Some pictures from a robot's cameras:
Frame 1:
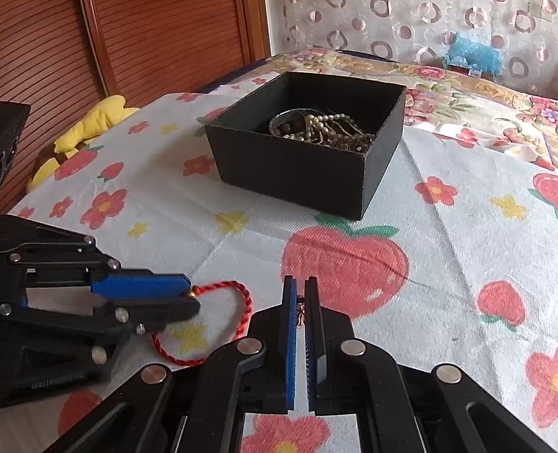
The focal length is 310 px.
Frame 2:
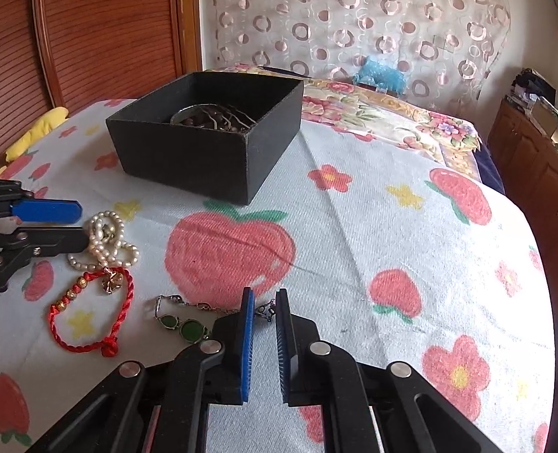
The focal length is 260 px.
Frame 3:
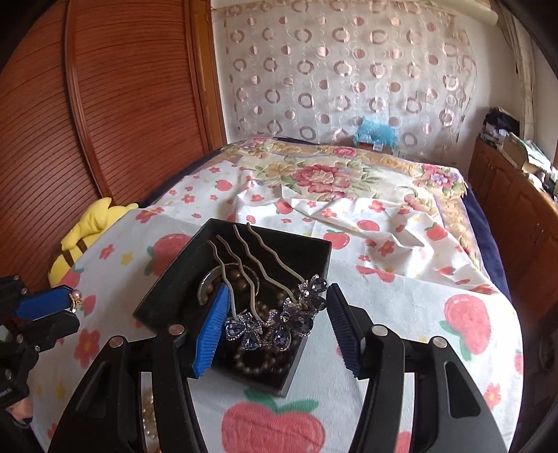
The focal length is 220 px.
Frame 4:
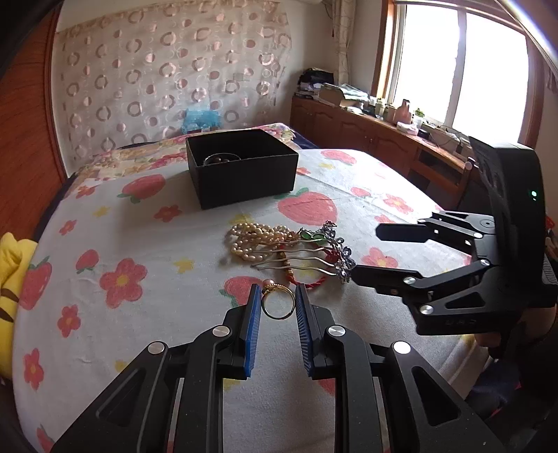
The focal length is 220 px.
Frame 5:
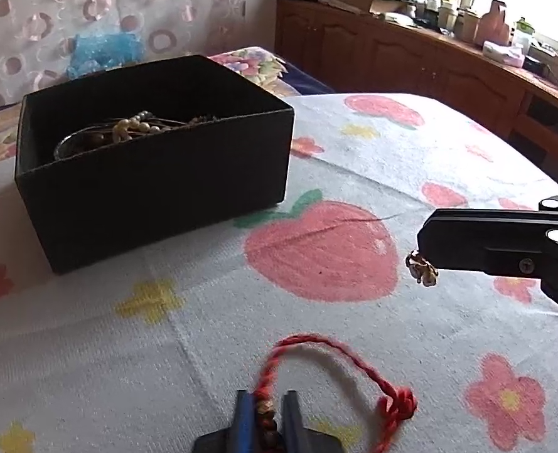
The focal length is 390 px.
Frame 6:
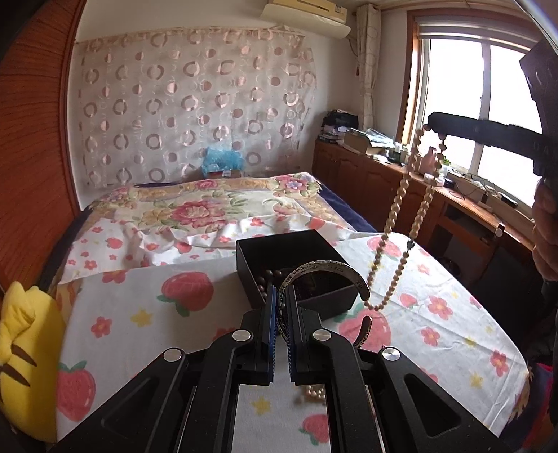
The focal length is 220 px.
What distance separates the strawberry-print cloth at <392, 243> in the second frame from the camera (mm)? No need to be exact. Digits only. 163
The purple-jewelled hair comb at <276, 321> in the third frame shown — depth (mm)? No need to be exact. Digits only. 113
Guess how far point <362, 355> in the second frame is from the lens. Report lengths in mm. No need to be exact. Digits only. 115
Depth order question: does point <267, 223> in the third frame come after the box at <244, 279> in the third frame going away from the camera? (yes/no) Yes
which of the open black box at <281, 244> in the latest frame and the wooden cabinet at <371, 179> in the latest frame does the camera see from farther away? wooden cabinet
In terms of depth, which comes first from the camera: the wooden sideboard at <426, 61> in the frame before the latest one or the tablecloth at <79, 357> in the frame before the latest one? tablecloth
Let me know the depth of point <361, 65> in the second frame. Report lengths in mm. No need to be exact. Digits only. 1611
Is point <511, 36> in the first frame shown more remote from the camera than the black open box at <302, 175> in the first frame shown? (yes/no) Yes
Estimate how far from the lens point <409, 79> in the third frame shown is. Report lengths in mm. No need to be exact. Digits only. 1137
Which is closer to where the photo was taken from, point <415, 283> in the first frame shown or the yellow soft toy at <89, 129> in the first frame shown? point <415, 283> in the first frame shown
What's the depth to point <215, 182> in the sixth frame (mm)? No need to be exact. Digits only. 1350
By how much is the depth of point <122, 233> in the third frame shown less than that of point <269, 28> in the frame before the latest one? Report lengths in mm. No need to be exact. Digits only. 1773
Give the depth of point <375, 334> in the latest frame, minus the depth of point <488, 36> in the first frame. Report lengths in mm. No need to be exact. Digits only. -1022
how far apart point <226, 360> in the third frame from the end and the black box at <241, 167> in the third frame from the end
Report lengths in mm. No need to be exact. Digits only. 206
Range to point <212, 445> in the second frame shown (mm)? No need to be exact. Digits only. 82
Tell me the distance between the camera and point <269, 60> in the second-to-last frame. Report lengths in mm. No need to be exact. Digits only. 1308
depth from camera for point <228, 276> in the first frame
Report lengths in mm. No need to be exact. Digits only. 192
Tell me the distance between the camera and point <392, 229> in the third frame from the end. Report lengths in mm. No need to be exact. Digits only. 187
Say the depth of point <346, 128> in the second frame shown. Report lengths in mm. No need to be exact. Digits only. 869
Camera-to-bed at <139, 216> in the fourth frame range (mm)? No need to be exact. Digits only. 226
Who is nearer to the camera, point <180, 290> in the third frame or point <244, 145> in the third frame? point <180, 290> in the third frame
